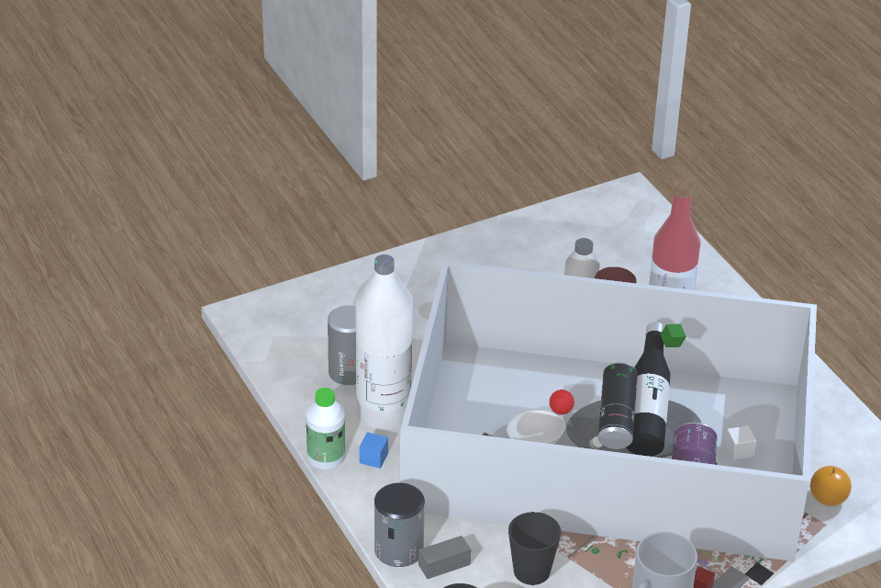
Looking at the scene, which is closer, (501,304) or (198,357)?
(501,304)

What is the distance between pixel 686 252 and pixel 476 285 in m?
0.344

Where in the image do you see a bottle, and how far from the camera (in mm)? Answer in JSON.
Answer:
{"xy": [384, 347], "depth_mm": 3310}

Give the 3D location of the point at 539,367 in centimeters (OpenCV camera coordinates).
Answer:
(16.2, 12.1, 353.7)

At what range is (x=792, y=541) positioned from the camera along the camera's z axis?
10.485 feet

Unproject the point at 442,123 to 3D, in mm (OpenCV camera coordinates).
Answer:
(6, -414, 5242)

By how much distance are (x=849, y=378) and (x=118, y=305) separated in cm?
158.1

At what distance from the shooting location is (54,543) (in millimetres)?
4156

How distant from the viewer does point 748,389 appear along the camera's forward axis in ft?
11.510

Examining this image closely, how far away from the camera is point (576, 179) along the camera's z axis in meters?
5.079

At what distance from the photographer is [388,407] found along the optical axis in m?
3.391

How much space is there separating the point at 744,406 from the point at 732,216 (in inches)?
61.45

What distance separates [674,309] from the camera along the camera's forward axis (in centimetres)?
345.6

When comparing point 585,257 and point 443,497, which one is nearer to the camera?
point 443,497

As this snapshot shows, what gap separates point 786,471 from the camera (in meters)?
3.364

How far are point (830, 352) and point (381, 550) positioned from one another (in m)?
1.732

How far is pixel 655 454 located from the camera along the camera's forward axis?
10.871 feet

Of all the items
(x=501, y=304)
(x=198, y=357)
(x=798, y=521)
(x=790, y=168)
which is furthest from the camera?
(x=790, y=168)
